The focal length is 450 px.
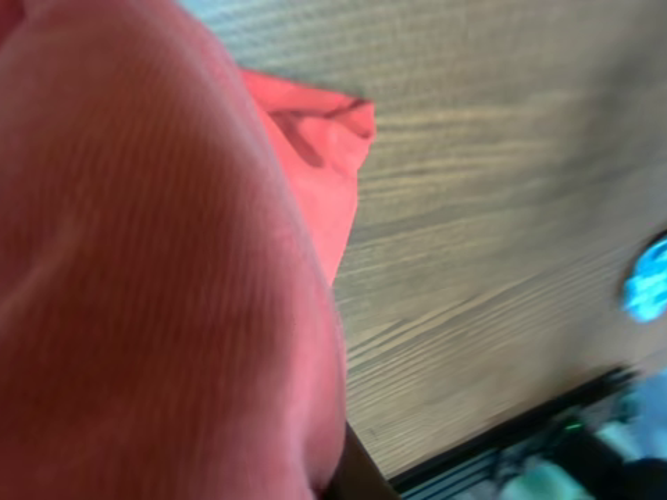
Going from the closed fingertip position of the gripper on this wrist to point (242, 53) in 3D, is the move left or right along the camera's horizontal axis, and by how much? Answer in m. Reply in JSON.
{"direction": "left", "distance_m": 0.035}

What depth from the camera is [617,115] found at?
39.3cm

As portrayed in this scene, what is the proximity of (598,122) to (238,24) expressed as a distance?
310mm

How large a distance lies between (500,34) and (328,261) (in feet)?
0.595

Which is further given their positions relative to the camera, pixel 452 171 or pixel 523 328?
pixel 523 328

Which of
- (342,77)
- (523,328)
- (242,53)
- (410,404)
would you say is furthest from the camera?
(523,328)

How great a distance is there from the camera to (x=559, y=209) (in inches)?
16.07

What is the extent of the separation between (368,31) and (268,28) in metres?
0.059

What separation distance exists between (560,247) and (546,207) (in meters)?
0.059

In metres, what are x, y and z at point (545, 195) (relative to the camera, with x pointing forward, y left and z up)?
(0.389, -0.174, 0.045)

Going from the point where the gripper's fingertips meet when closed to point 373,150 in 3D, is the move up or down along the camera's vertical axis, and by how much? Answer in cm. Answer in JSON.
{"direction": "up", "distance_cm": 9.5}

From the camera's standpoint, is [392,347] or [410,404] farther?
[410,404]

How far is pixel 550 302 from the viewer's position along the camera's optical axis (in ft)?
1.543

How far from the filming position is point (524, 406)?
0.546 metres

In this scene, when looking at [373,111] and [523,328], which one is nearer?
[373,111]

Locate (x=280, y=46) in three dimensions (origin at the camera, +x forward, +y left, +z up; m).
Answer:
(0.227, 0.028, 0.103)

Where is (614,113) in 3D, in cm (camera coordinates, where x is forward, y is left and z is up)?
(39.0, -22.9, 11.2)

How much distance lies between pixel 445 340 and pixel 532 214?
13.0cm

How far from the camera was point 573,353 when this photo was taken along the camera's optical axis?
547mm

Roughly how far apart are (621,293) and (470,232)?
29.0 centimetres

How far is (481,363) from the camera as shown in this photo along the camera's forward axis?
1.494 feet

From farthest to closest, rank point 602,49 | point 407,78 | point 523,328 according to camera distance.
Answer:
1. point 523,328
2. point 602,49
3. point 407,78

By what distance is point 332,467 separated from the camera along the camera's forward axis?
6.3cm

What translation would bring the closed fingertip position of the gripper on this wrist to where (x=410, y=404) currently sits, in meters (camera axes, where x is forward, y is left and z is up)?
(0.332, -0.080, -0.110)

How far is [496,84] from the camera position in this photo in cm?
31.1

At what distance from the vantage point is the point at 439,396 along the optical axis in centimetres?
44.5

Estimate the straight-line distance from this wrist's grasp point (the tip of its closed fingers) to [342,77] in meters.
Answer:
0.204
